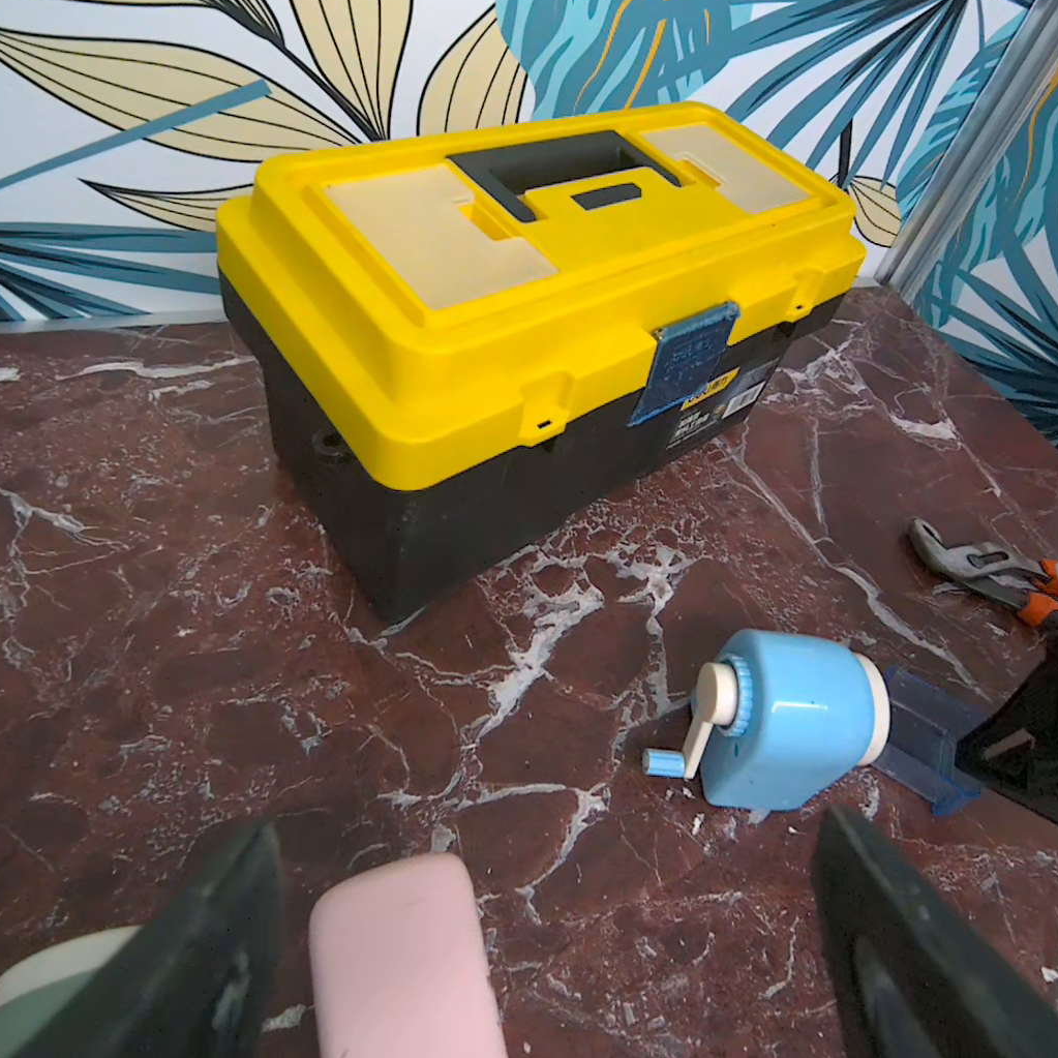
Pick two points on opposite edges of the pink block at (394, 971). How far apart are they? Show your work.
Actual span ≈ 5.3 cm
Opposite edges: (313, 983), (485, 958)
Span in the image = √((485 − 313)² + (983 − 958)²) = 174 px
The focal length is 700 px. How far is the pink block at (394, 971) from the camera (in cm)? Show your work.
Depth = focal length × actual span ÷ span in the image = 700 × 5.3 ÷ 174 = 21.3 cm
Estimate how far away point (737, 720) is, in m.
0.315
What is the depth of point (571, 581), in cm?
42.4
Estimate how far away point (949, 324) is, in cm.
78.6
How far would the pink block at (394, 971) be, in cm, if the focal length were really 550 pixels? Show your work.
Depth = focal length × actual span ÷ span in the image = 550 × 5.3 ÷ 174 = 16.8 cm
